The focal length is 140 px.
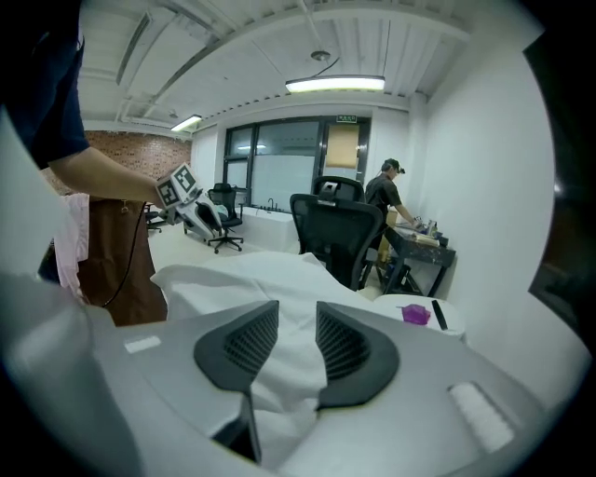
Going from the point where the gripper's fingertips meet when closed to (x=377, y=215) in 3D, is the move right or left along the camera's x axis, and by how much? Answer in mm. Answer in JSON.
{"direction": "right", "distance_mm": 363}

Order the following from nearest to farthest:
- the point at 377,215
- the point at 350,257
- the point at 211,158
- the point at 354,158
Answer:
the point at 377,215 → the point at 350,257 → the point at 354,158 → the point at 211,158

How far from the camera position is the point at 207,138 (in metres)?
2.860

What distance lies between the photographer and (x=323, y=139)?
2.387 m

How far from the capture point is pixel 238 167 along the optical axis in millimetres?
3125

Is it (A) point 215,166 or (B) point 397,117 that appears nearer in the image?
(B) point 397,117

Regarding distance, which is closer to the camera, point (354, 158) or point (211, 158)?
point (354, 158)

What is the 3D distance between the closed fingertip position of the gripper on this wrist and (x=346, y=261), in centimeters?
76.9

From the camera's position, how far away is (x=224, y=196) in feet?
7.569

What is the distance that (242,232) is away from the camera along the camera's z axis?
102.42 inches

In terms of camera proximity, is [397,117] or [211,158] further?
[211,158]

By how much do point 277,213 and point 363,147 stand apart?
209.8cm

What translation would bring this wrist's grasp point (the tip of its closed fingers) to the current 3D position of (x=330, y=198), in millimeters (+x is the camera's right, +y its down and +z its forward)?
(149, -213, 525)

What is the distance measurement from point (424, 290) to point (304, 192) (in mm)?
2492

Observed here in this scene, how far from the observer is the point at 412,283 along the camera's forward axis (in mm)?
1155

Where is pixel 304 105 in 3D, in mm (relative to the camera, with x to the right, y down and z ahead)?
(99, -2333, 2036)

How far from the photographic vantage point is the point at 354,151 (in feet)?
7.516

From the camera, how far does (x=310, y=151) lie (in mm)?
2538

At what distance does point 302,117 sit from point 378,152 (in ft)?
5.449

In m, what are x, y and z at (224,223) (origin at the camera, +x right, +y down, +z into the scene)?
(-1.161, -0.158, 2.026)

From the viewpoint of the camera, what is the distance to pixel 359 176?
2.362 m

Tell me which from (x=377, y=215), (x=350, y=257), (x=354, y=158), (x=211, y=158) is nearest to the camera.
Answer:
(x=377, y=215)

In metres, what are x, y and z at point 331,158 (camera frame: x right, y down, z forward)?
(0.606, -1.433, 2.478)

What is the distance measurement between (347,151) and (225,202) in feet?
7.978

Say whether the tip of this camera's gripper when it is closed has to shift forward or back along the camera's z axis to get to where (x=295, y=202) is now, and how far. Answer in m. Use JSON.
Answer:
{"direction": "forward", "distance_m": 0.692}

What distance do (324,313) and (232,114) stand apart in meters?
3.918

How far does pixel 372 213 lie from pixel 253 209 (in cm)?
289.5
